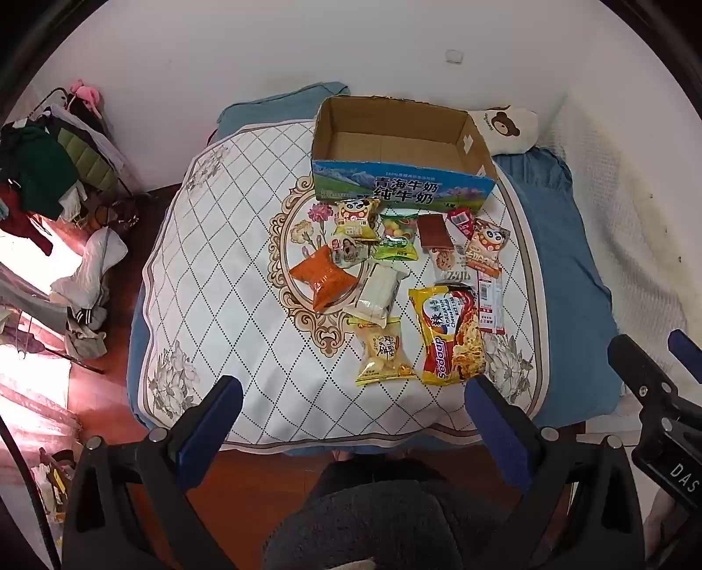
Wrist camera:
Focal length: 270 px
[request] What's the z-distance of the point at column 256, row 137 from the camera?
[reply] 56cm
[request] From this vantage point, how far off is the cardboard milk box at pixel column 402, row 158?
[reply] 54cm
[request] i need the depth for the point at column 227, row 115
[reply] 108cm
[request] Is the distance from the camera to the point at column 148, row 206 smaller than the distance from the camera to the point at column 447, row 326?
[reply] No
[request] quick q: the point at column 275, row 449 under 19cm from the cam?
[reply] No
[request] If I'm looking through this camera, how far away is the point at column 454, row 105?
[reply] 108cm
